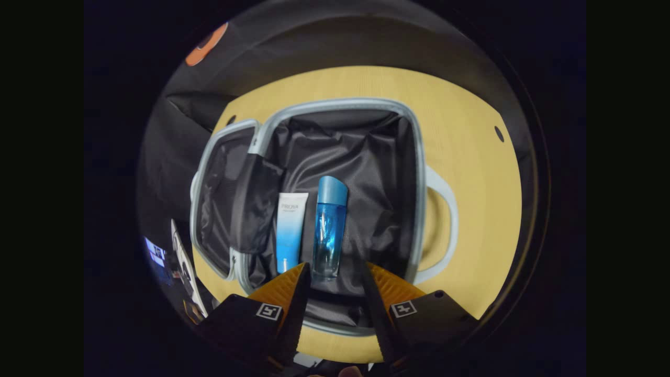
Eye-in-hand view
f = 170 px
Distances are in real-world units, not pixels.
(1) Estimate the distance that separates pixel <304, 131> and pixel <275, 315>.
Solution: ~27.3 cm
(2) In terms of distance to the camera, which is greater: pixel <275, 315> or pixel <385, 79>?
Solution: pixel <385, 79>
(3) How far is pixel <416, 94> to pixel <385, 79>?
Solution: ~6.9 cm
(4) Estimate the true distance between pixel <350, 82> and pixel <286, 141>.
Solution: ~17.8 cm
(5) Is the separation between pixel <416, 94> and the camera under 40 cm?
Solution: yes
